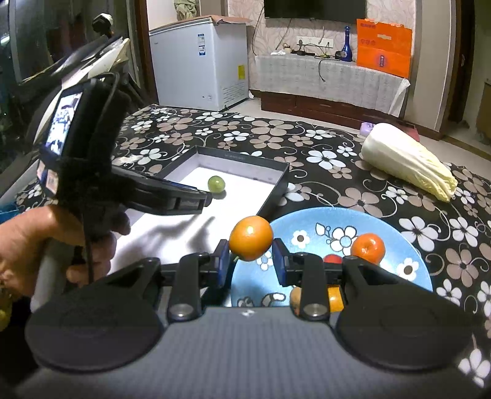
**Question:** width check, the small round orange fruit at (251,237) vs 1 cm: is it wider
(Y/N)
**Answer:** Y.

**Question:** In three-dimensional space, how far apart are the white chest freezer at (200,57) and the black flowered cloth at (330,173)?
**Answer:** roughly 177.8 cm

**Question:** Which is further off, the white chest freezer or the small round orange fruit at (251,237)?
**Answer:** The white chest freezer is the more distant one.

